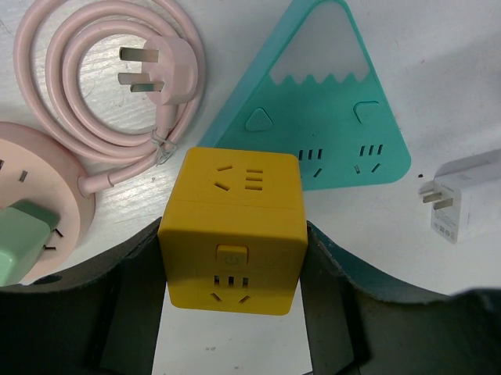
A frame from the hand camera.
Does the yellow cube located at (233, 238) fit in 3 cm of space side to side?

No.

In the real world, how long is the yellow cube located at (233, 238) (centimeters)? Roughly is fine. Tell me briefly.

Approximately 8 cm.

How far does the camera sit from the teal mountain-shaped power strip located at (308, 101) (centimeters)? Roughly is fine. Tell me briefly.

The teal mountain-shaped power strip located at (308, 101) sits about 17 cm away.

